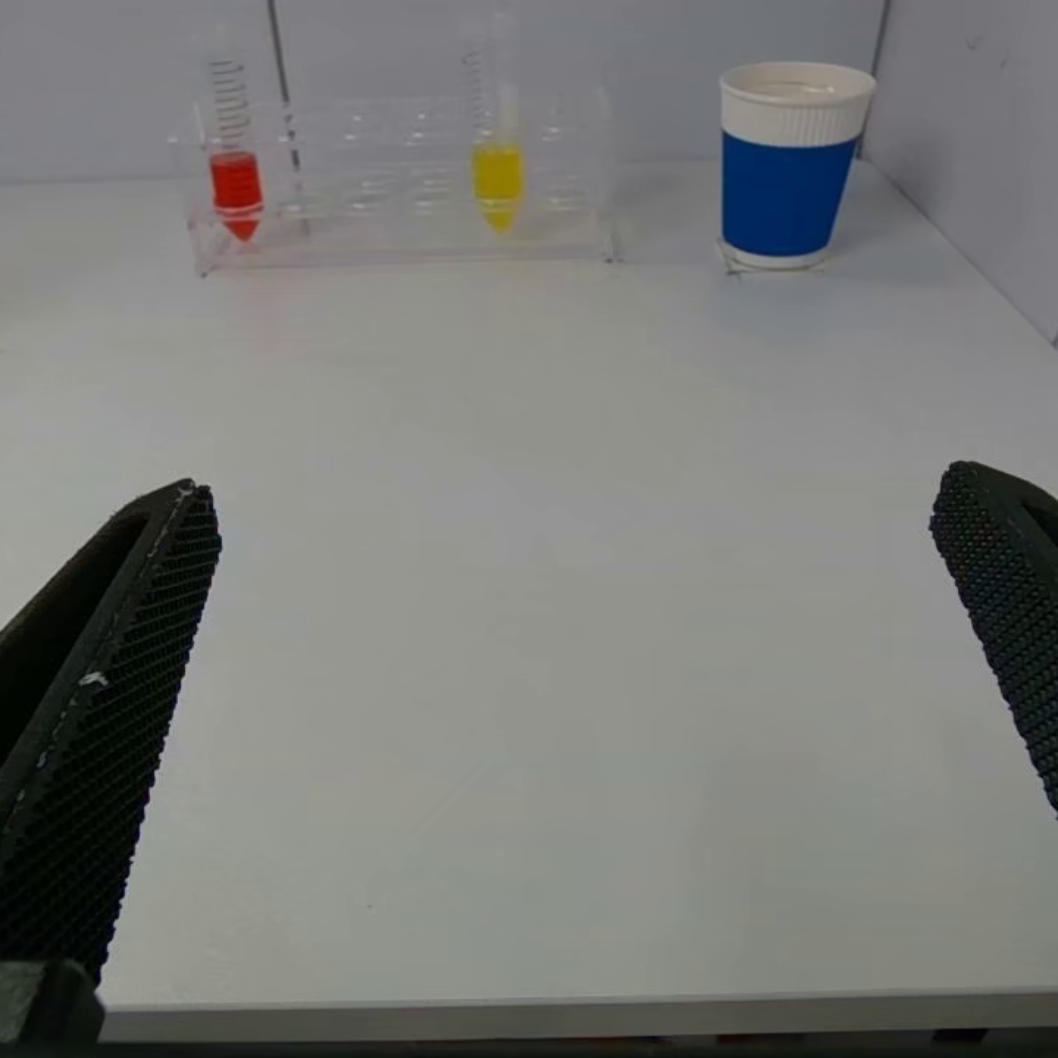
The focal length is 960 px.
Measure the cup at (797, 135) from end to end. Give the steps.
Actual size ≈ 11.0 cm
Edge pixels: (797, 62), (797, 268)
Size in pixels = 268 - 62 = 206 px
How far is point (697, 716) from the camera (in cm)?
27.7
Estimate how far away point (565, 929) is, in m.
0.226
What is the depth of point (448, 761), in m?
0.267
